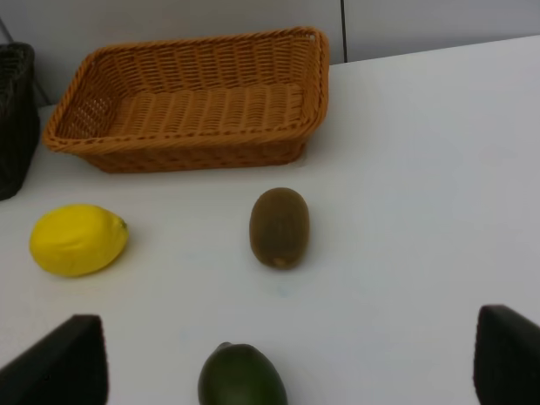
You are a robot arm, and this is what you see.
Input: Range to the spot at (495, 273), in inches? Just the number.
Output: 16.7
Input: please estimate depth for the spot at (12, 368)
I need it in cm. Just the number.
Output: 9.3
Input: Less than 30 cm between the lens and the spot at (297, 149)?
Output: Nope
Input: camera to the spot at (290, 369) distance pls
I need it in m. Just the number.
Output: 0.397
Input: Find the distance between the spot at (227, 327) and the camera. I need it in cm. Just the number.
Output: 43.0
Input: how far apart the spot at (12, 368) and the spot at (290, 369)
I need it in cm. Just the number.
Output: 32.5
